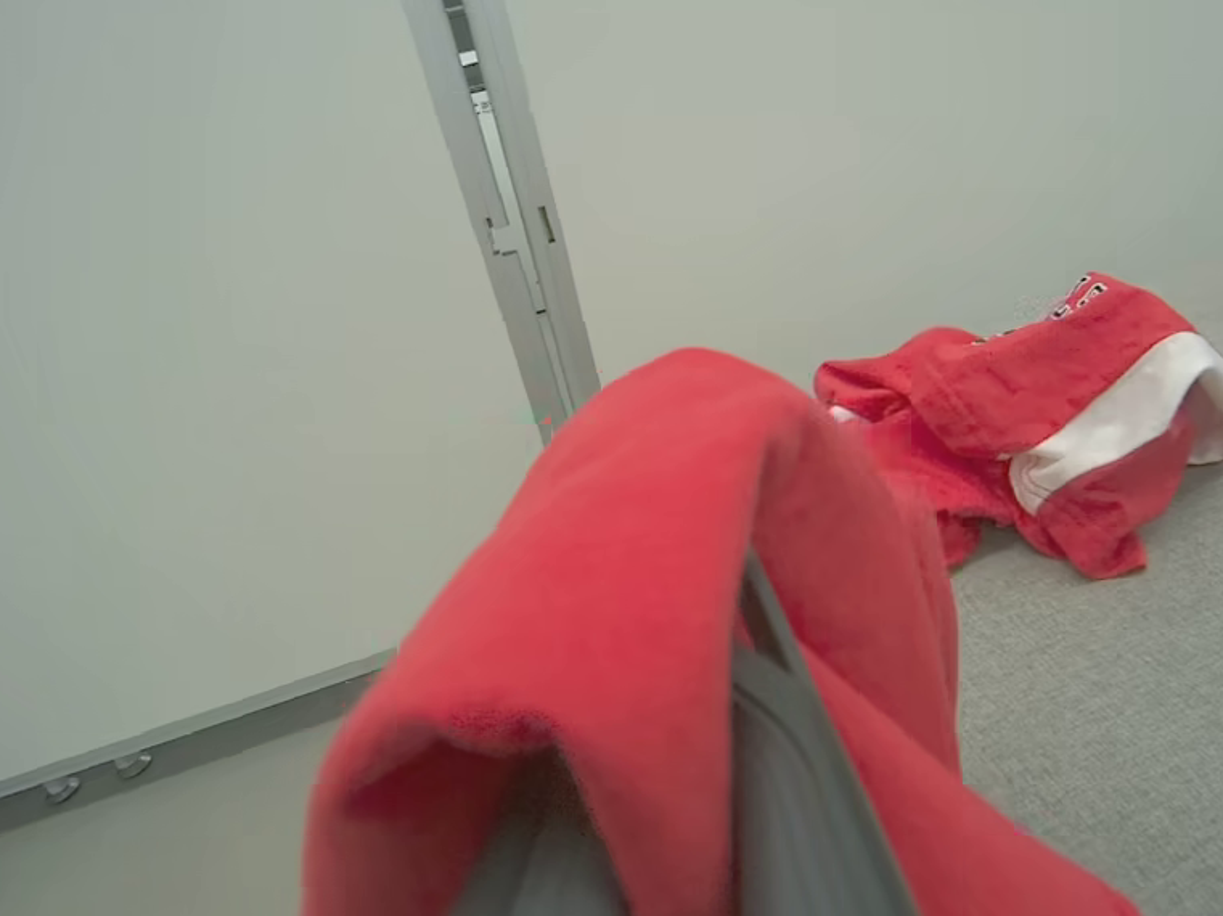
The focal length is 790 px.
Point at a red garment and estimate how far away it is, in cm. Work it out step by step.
Pixel: (1035, 426)
Endpoints: (1010, 333), (1093, 578)
Size in the image = sqrt((1093 - 1010)^2 + (578 - 333)^2) = 259 px
Actual size ≈ 10.9 cm
Distance = focal length * actual size / size in the image = 790 * 10.9 / 259 = 33.2 cm
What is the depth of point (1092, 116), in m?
0.862
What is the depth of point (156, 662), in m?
0.843
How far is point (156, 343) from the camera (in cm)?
72.4
